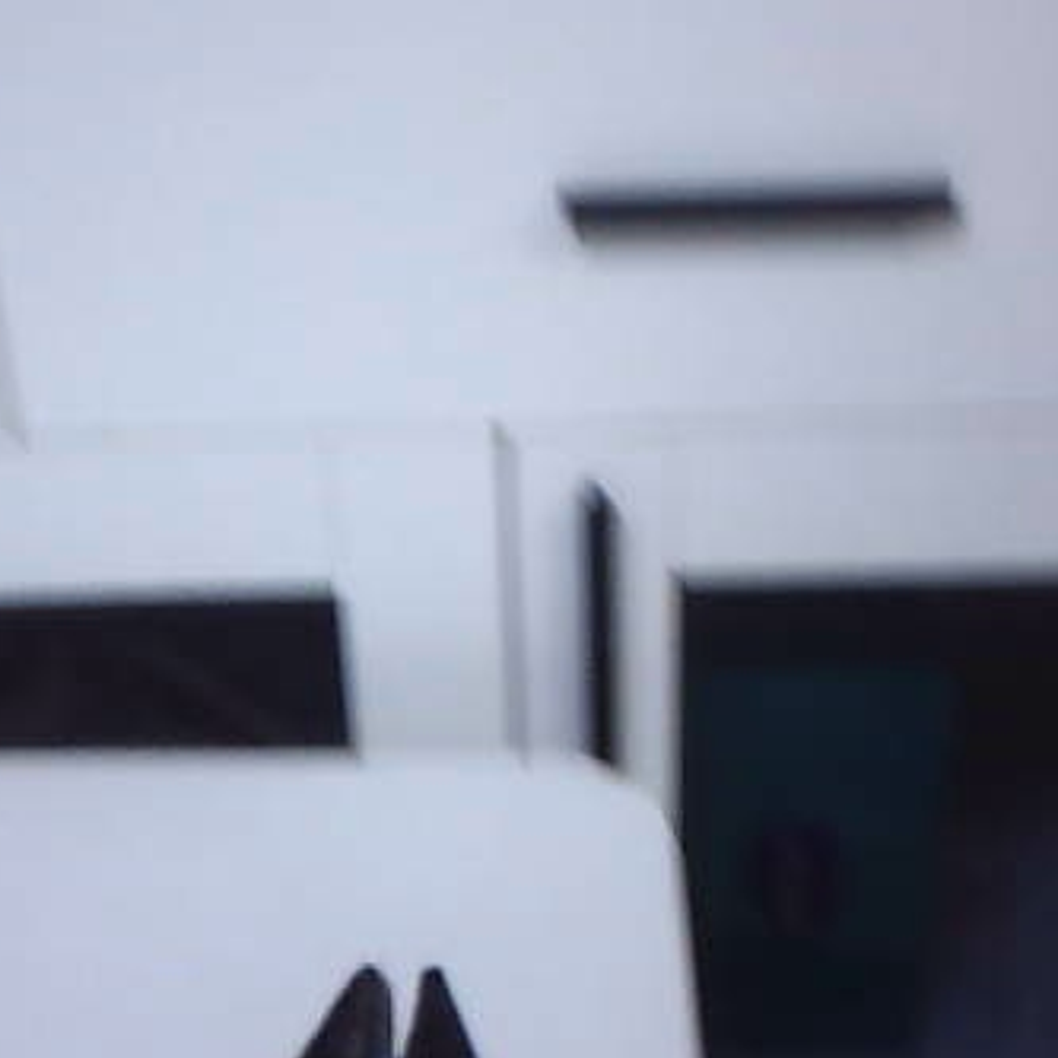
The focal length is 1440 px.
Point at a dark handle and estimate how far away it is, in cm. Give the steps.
Pixel: (884, 204)
Edge pixels: (567, 216), (958, 200)
Apparent span = √((958 − 567)² + (216 − 200)²) = 391 px
Real span ≈ 14.7 cm
Distance = focal length × real span / apparent span = 1440 × 14.7 / 391 = 54.1 cm
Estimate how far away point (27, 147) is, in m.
0.544
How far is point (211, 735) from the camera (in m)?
0.649
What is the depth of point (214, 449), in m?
0.594
